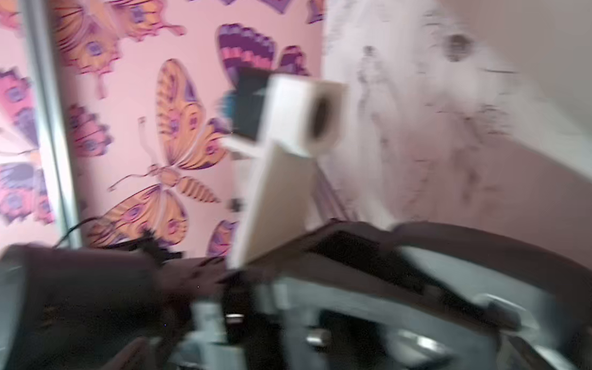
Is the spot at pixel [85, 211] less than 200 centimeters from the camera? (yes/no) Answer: yes
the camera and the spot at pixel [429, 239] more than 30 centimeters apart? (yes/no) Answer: no
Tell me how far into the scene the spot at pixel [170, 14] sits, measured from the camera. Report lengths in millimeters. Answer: 537 millimeters
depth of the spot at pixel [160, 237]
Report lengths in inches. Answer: 26.5 inches
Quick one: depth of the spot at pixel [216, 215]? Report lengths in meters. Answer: 0.672 meters
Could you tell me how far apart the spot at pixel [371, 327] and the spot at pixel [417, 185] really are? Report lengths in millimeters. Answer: 123 millimeters
